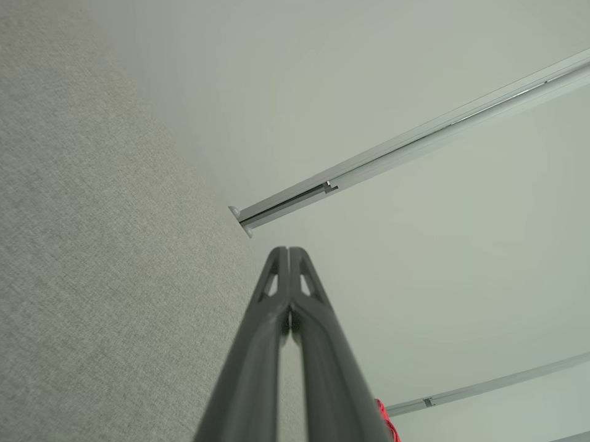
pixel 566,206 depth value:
785 mm
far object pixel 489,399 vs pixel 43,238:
Pixel 489,399
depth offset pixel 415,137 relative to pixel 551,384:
-383 mm
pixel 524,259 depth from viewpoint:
864 mm
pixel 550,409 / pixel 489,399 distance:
311 mm
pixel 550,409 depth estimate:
1188 mm
